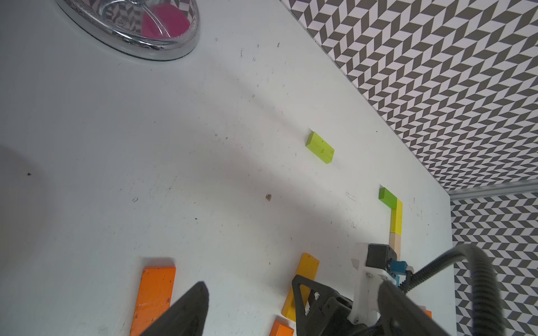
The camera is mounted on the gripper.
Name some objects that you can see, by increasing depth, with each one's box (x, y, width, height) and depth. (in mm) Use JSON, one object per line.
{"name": "orange block", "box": [130, 267, 46, 69], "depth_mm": 192}
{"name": "pink object", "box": [142, 3, 48, 36], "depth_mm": 250}
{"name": "green block", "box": [306, 132, 29, 32], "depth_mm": 367}
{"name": "green block", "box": [379, 187, 18, 22], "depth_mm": 480}

